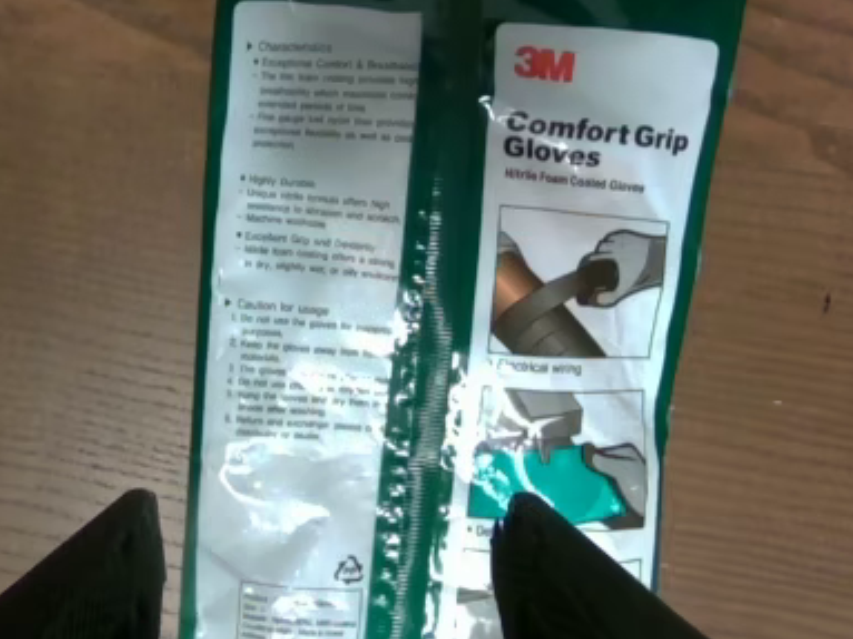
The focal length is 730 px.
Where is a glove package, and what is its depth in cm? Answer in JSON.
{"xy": [479, 21], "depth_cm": 18.4}
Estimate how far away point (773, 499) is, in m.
0.212
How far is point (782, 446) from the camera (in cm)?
21.0
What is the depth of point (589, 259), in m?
0.191
